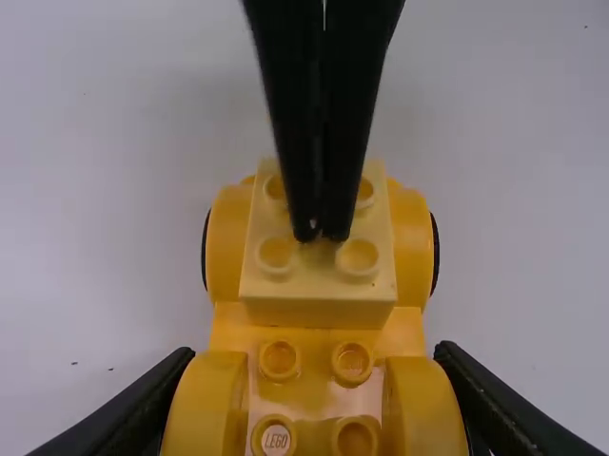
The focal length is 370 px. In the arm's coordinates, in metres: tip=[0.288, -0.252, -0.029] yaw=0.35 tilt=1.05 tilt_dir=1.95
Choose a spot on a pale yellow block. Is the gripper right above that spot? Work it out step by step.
Pale yellow block: pixel (319, 313)
Where the gripper would land: (314, 366)
Offset right in the picture ~ 0.003 m
Offset up in the picture ~ 0.005 m
Picture right, in the arm's axes = (cos(yaw), sin(yaw)) = (cos(0.35), sin(0.35)) = (0.939, 0.343)
Picture up, in the arm's axes = (-sin(yaw), cos(yaw)) = (-0.343, 0.939)
Move = offset right * picture right + offset up * picture up = 0.003 * (0.939, 0.343) + 0.005 * (-0.343, 0.939) = (0.001, 0.006) m
New position = tip + move = (0.288, -0.252) + (0.001, 0.006) = (0.289, -0.246) m
Length of the move = sqrt(0.001**2 + 0.006**2) = 0.006 m
Lined up (within 0.02 m)? 0.006 < 0.02, so yes
